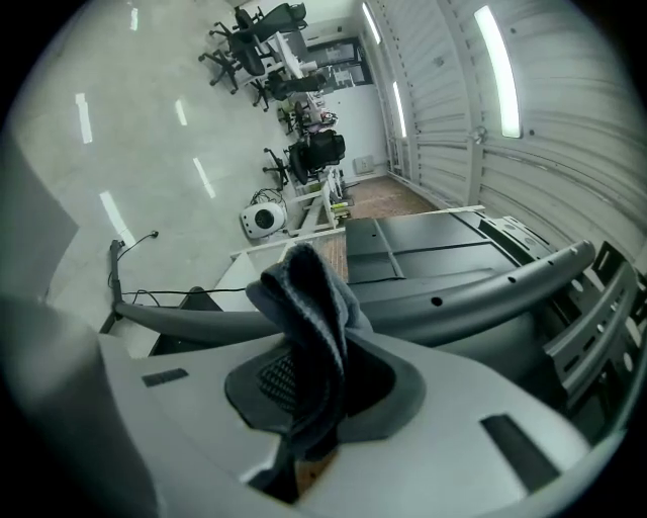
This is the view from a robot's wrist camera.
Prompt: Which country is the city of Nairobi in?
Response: Kenya

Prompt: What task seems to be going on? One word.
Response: Gripping

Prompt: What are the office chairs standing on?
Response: The shiny grey floor

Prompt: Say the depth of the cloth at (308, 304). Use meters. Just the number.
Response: 0.08

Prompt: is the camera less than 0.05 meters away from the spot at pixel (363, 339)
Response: no

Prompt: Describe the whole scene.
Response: A wide fisheye view shows a gripper holding a bunched dark grey cloth in a bright indoor workspace. Behind it are a dark curved bar, grey panels and a white device on a shiny floor. Black office chairs and cluttered desks stand further back, beside a pale ribbed wall with strip lights.

